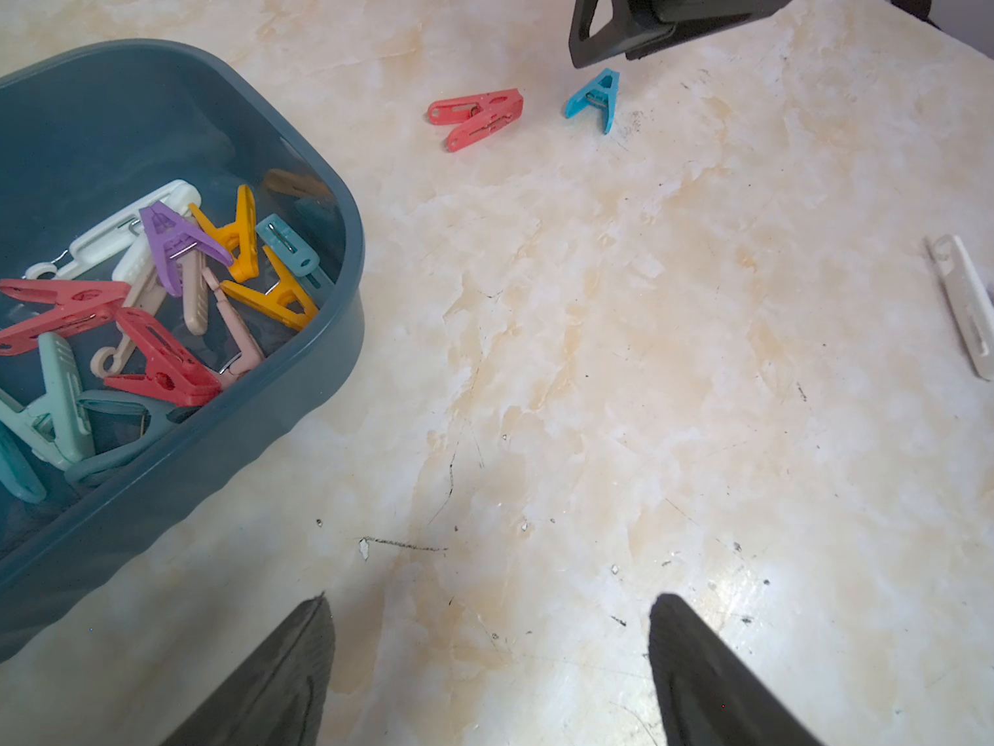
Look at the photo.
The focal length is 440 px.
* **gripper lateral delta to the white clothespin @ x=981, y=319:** 259 mm to the right.
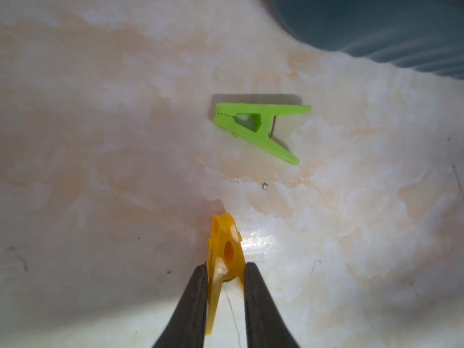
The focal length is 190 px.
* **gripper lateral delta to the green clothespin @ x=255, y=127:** 16 mm to the right.
